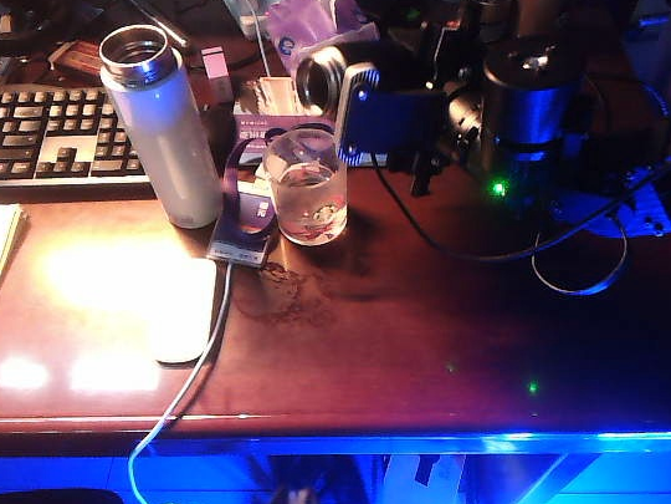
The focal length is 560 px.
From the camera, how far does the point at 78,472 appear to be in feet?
4.21

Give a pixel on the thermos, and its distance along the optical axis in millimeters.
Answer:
(169, 133), 499 millimeters

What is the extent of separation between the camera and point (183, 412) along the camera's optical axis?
19.19 inches

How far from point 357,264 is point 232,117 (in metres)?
0.25

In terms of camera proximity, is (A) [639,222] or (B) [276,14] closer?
(A) [639,222]

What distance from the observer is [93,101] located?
0.67 metres

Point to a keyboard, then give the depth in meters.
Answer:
[30, 140], 0.652 meters

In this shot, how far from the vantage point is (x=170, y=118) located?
0.49 meters

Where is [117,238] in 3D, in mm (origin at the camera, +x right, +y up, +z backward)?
(-229, 14, -601)

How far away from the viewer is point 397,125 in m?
0.45

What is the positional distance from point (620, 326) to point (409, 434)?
0.22m

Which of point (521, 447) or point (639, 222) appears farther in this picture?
point (521, 447)

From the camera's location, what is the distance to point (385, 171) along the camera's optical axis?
2.097 ft

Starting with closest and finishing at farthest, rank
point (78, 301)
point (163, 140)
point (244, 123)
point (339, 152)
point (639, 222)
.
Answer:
1. point (639, 222)
2. point (339, 152)
3. point (163, 140)
4. point (78, 301)
5. point (244, 123)

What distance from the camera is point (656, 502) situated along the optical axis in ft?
3.99

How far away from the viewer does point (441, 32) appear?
43.9 cm

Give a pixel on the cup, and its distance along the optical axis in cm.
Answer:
[308,191], 51.4 cm

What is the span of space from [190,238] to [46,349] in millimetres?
169

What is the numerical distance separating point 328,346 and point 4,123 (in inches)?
18.17

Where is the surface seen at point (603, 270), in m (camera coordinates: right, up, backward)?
(0.263, -0.018, -0.549)
